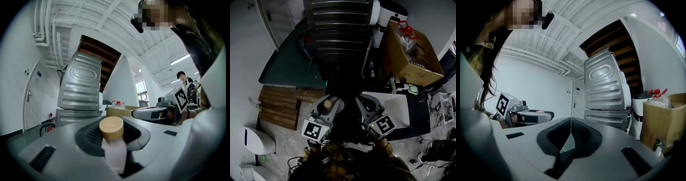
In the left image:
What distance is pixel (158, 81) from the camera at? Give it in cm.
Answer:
That's 367.6 cm.
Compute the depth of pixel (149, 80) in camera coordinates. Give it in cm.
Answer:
I'd say 161.9 cm.
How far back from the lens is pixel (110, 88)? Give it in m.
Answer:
1.954 m from the camera.
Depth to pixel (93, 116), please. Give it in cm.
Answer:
Around 54.8 cm.
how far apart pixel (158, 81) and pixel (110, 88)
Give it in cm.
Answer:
Looks like 439.9 cm.
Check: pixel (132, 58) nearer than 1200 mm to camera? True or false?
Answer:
false
